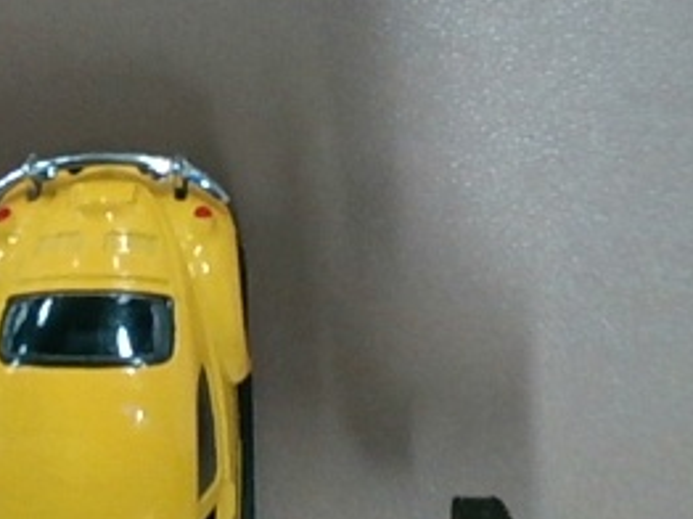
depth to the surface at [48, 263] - 15 cm
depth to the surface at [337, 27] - 17 cm
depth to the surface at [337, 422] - 19 cm
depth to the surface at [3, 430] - 15 cm
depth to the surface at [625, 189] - 18 cm
